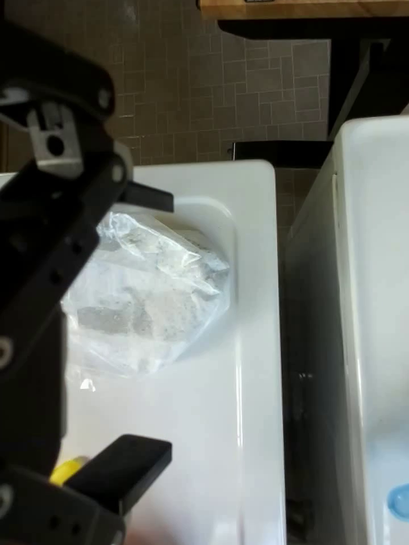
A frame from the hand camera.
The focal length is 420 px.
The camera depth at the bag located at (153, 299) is 39.7cm.
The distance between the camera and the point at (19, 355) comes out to 7.3cm.
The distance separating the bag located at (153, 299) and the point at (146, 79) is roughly 116.7cm.
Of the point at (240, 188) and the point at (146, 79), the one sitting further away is the point at (146, 79).
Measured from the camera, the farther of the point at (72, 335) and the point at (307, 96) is the point at (307, 96).
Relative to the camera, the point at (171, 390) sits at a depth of 39.2cm.
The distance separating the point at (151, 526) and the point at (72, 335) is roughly 18.6cm.
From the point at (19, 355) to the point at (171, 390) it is 33.3cm.
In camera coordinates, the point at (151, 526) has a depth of 39.0cm.
